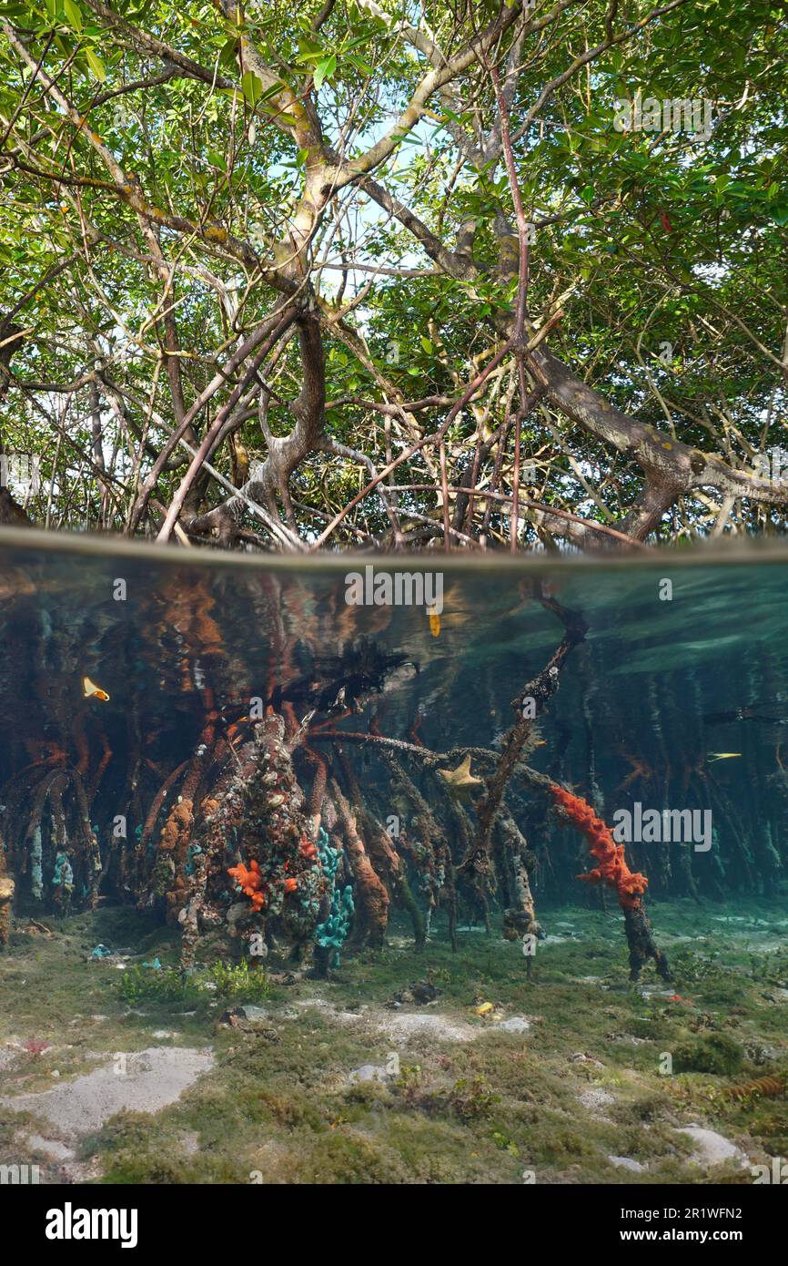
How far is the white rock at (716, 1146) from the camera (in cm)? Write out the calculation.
Edges: (680, 1128), (746, 1164)
True size: about 33.9 cm
Size in pixels = sqrt((746 - 680)^2 + (1164 - 1128)^2) = 75 px
Focal length: about 900 px
Depth = focal length * true size / size in pixels = 900 * 33.9 / 75 = 406.8 cm
